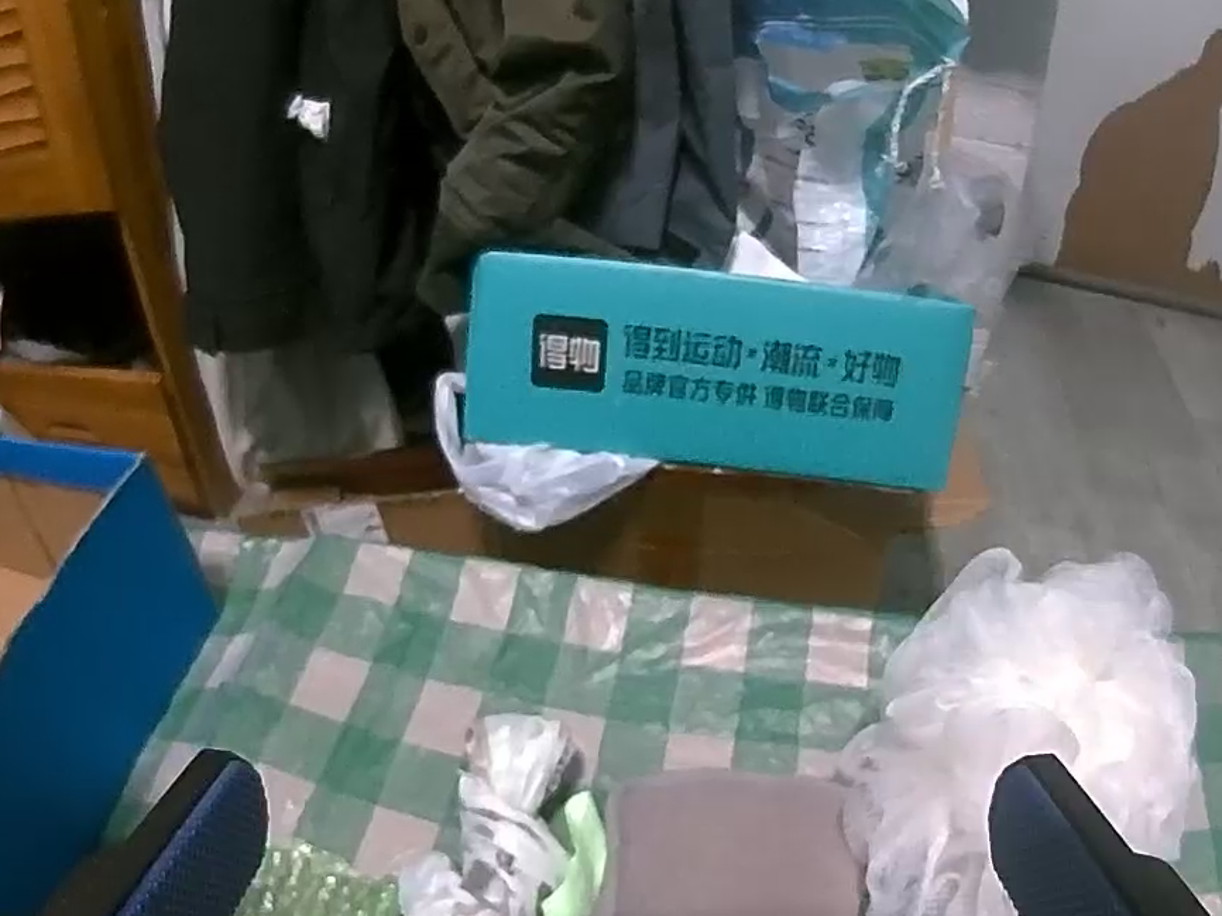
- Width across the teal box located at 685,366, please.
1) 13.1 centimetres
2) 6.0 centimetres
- 1
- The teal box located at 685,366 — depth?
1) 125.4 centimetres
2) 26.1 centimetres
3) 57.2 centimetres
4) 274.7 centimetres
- 3
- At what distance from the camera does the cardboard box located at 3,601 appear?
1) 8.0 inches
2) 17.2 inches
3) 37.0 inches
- 2
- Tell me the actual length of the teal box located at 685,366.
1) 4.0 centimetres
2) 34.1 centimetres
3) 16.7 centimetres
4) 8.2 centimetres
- 2
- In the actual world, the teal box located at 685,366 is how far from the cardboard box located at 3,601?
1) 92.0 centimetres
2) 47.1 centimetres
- 2
